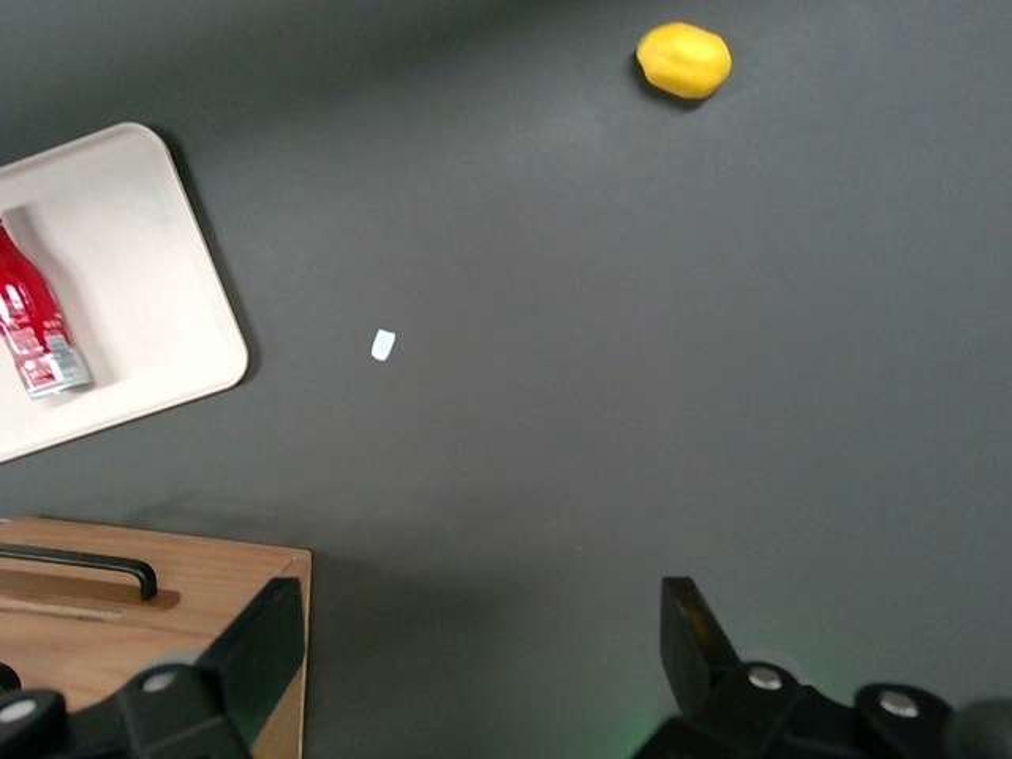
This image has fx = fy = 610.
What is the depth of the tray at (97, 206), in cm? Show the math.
True span ≈ 27.2 cm
Edge pixels: (40, 154), (128, 420)
Span in pixels = sqrt((128 - 40)^2 + (420 - 154)^2) = 280 px
Depth = focal length * true span / span in pixels = 610 * 27.2 / 280 = 59.3 cm
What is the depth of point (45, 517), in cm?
65.3
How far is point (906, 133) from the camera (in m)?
0.57
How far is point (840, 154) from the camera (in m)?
0.57
